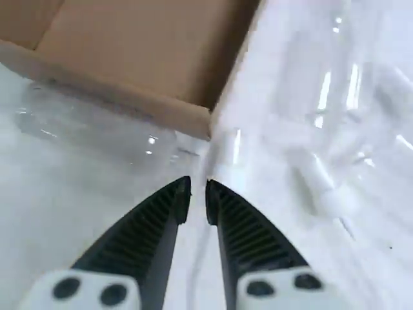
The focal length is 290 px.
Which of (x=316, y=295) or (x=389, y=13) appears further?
(x=389, y=13)

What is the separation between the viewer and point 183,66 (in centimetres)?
23.3

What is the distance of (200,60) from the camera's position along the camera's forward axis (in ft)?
0.770

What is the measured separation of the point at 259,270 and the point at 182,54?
0.637 ft

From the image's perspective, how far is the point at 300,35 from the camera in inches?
9.48

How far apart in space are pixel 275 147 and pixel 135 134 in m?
0.105

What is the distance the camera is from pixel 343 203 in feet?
0.672

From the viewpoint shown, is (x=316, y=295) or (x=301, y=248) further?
(x=301, y=248)

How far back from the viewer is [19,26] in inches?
8.34

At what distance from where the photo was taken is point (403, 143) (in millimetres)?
214

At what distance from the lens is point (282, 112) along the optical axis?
22.1cm

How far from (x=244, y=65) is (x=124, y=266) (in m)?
0.189

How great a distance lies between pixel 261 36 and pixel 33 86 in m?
0.187

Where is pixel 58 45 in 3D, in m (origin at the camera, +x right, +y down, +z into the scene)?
(-0.124, -0.088, 0.237)

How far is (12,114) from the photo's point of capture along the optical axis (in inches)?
8.84

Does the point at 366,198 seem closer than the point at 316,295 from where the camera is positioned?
No

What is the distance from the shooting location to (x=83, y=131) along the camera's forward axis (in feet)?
0.720

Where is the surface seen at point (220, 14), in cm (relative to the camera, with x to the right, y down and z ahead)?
(0.7, -11.8, 24.5)

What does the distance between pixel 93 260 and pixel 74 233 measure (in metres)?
0.128

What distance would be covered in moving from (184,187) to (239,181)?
7.9 cm

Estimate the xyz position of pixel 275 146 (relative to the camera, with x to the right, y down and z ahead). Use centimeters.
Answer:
(4.7, -0.7, 21.4)
